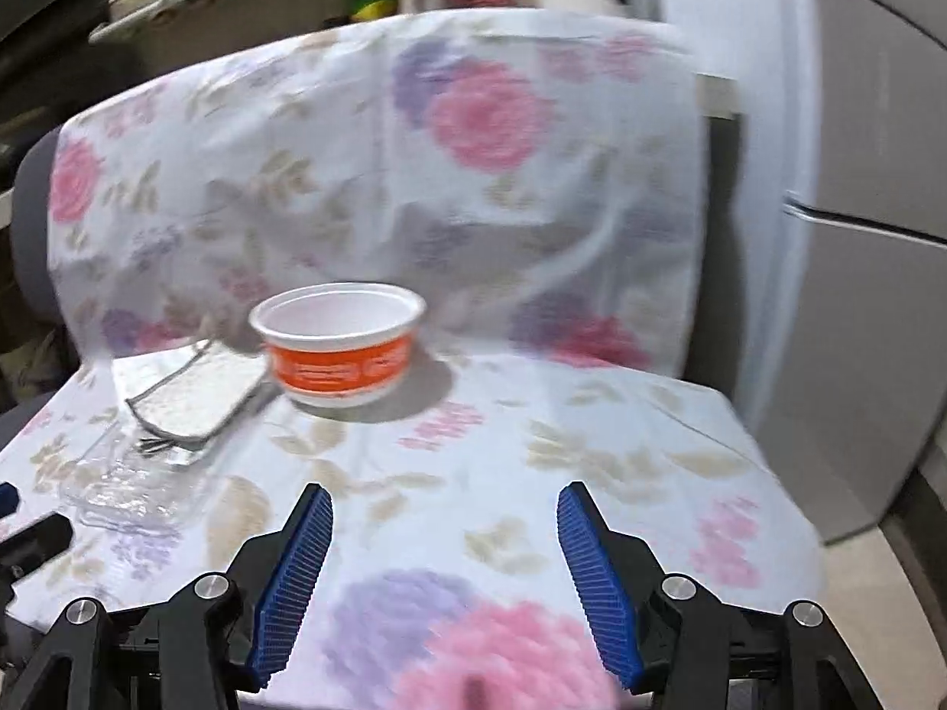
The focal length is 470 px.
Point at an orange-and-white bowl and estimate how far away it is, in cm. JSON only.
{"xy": [338, 352], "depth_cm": 34.5}
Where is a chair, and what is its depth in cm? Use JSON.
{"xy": [628, 436], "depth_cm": 33.3}
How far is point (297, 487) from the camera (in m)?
0.309
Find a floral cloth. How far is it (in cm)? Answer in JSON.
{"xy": [437, 161], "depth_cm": 39.9}
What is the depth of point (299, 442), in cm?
35.2
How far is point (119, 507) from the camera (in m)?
0.287
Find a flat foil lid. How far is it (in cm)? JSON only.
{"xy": [192, 398], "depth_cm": 38.2}
